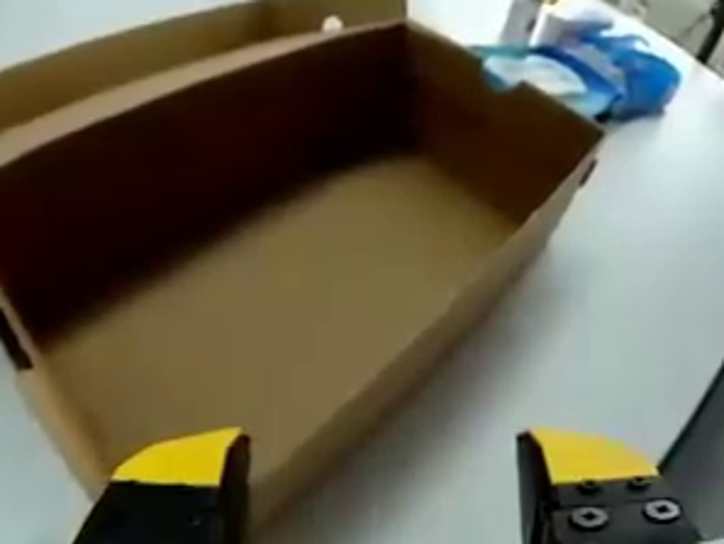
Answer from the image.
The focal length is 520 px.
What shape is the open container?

It is a rectangular box.

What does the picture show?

A gripper's two yellow-tipped fingers are near an empty brown cardboard box on a light-coloured surface.

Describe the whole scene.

An open, empty cardboard box sits on a pale, smooth surface, with a blue and white crumpled item behind it at the upper right. Another piece of brown cardboard lies along the box's far side. Two black gripper fingers with yellow tips reach in from the bottom edge.

Work out how far point (515, 320) is from the open shoe box at (262, 240).

About 0.149m

0.61m: is point (515, 320) farther than that from the camera?

No

